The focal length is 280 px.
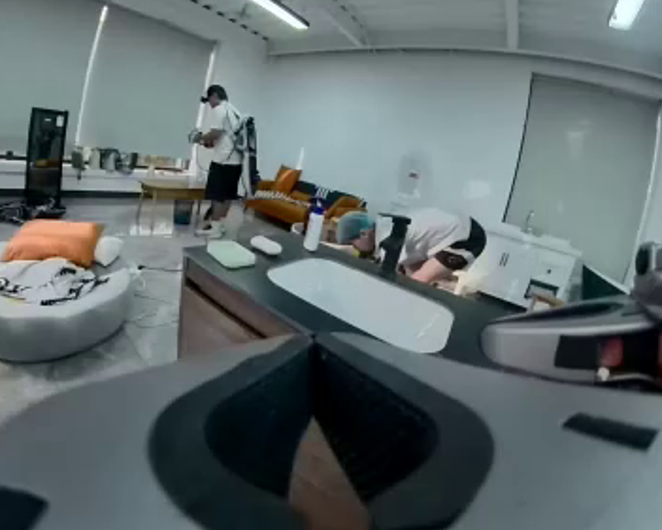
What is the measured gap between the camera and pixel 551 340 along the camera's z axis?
0.131m

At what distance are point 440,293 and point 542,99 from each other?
9.969 ft

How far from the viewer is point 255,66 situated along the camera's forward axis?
3796 millimetres

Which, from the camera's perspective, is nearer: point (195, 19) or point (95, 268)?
point (95, 268)

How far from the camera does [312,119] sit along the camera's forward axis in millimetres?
3751

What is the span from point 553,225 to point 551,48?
1.869 m

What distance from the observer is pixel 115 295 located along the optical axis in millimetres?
1154

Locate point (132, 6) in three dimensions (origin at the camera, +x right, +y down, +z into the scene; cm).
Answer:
(-244.8, -303.9, 205.8)

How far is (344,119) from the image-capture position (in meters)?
3.491

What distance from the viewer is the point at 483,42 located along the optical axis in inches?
90.10

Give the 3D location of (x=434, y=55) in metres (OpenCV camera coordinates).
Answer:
(1.308, -2.427, 2.707)

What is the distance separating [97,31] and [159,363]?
3808mm

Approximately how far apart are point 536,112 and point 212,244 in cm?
339.6

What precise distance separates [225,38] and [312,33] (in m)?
1.341

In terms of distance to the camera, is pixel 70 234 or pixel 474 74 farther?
pixel 474 74

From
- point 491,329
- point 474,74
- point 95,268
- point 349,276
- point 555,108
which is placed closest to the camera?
point 491,329

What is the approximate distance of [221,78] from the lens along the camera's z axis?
3454mm

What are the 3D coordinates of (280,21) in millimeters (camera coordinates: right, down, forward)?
(-665, -3276, 2912)

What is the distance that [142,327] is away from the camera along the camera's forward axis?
1.342m

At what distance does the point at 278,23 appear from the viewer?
9.757 ft

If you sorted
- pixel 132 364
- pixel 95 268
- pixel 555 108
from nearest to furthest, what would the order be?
pixel 132 364, pixel 95 268, pixel 555 108

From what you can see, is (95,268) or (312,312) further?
(95,268)

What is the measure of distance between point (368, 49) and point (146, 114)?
10.512 ft
